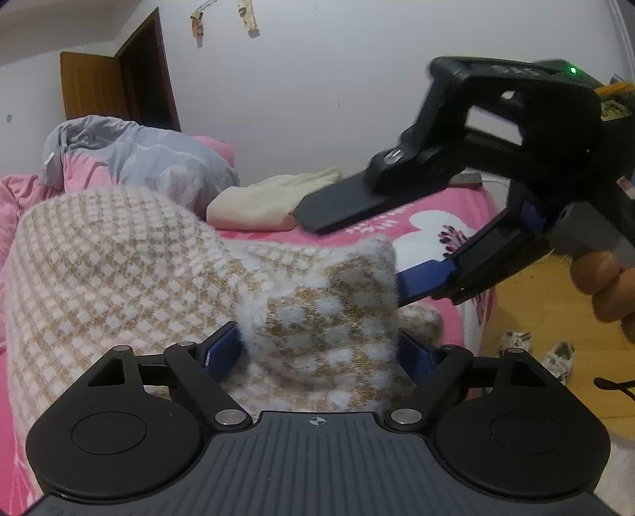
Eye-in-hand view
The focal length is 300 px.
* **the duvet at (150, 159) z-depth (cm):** 61.6
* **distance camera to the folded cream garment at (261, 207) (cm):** 55.0
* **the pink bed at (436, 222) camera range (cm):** 39.3
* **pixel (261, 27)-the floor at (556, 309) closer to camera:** floor at (556, 309)
